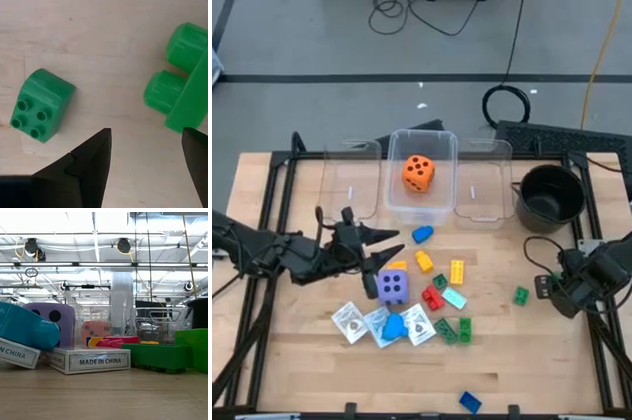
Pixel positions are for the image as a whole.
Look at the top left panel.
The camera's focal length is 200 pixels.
**Question:** Where do I need to move, side to side and up and down, to be pointing at the small studded green brick at (42, 104)?
**Answer:** Left: 3.0 in; up: 0.0 in.

**Question:** how far do I still have to push forward to be even with the small studded green brick at (42, 104)
**Answer:** 1.7 in.

